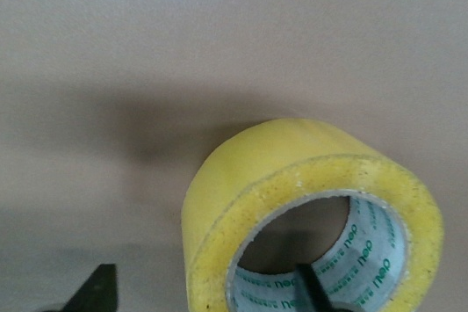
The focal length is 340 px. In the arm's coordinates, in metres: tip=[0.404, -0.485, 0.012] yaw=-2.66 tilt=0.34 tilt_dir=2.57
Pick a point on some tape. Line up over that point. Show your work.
Tape: at (280, 164)
Spot straight below the gripper: (206, 274)
Offset right in the image ≈ 0.026 m
Offset up in the image ≈ 0.068 m
Image right, in the arm's axes = (cos(yaw), sin(yaw)) = (cos(-2.66), sin(-2.66)) = (-0.886, -0.463)
Image up, in the arm's axes = (-sin(yaw), cos(yaw)) = (0.463, -0.886)
Move = offset right · image right + offset up · image up = 0.026 · (-0.886, -0.463) + 0.068 · (0.463, -0.886) = (0.008, -0.072) m
Goal = tip + move = (0.404, -0.485) + (0.008, -0.072) = (0.412, -0.557) m
Distance to move = √(0.008² + (-0.072)²) = 0.072 m
Lined up already (within 0.02 m)? 0.072 ≥ 0.02, so no
